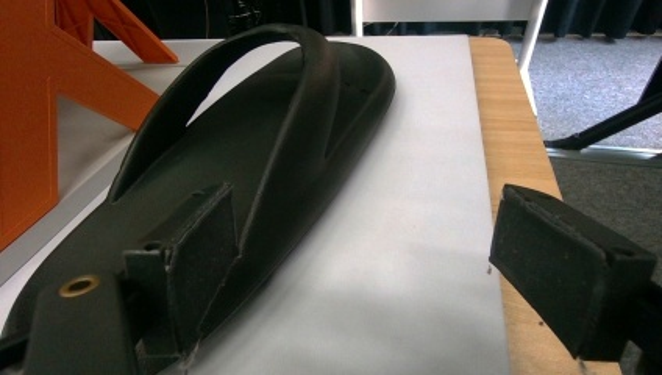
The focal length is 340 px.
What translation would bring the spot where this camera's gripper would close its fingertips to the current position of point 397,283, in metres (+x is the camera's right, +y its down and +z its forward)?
(0.020, 0.035, 0.033)

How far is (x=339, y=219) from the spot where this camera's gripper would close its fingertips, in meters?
0.06

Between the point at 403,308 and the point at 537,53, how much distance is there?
6.566 ft

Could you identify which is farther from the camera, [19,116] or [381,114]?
[381,114]

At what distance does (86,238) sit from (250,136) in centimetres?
9.7

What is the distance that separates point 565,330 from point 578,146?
125.1 cm

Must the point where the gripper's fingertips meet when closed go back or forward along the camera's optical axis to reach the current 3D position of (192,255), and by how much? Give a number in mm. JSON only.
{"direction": "back", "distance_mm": 41}

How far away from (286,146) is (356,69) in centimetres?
13.5

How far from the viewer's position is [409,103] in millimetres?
258

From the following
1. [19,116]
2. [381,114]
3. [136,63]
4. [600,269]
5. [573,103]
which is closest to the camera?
[600,269]

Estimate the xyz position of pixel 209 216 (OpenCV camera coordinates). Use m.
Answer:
(-0.028, 0.007, 0.080)

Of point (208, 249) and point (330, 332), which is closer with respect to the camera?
point (208, 249)

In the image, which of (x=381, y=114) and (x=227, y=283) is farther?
(x=381, y=114)

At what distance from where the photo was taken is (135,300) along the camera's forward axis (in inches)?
2.48

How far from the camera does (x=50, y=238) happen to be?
0.18 m

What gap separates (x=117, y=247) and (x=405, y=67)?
26.4cm

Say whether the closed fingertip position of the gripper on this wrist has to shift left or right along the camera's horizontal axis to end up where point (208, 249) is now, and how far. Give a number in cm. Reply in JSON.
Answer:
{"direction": "left", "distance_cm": 3.8}

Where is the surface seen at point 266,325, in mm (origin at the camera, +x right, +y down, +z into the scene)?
(-26, 56, 136)

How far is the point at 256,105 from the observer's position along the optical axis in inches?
9.02

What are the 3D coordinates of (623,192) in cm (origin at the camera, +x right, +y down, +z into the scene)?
(84.5, 1.7, 97.0)

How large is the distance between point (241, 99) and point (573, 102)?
1.53 meters

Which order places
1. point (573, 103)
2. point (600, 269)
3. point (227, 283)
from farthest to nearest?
point (573, 103)
point (227, 283)
point (600, 269)

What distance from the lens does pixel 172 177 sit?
0.579 feet

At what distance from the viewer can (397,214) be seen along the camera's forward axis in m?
0.17

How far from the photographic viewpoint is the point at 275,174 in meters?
0.14

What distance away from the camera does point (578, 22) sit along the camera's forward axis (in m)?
1.74

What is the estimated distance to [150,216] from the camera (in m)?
0.16
